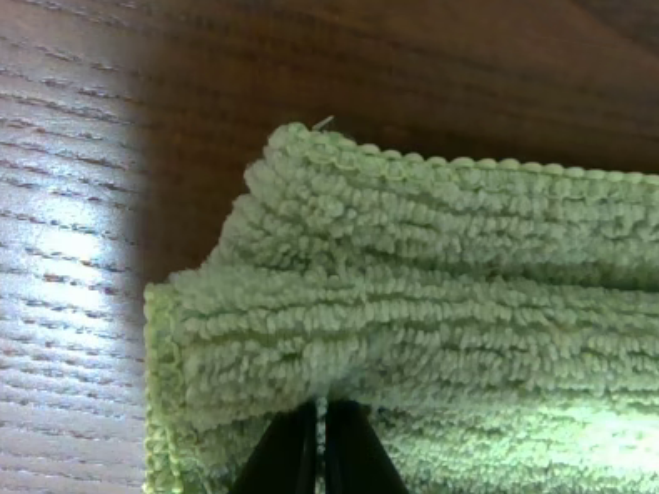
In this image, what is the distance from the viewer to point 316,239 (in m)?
0.077

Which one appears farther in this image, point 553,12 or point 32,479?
point 32,479

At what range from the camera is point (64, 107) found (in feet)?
0.240

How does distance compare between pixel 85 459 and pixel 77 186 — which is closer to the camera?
pixel 77 186

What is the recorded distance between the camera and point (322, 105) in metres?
0.076

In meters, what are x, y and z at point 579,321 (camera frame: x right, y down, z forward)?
(0.038, 0.011, 0.083)

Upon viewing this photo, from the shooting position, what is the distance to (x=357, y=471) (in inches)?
2.62

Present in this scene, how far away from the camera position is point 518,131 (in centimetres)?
8.0

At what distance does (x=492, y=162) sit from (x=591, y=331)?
31 millimetres

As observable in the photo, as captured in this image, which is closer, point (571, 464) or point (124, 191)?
point (124, 191)

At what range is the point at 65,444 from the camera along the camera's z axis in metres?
0.096

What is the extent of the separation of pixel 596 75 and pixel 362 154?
3.6 centimetres

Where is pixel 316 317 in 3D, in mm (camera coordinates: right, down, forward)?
(-2, 10, 77)

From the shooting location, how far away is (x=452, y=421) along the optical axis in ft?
0.296

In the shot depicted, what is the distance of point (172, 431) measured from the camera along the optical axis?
84mm

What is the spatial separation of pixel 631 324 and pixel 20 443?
0.105 meters

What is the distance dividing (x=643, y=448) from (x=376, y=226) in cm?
6.5

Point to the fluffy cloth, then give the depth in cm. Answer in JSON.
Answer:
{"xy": [531, 299], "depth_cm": 8.3}
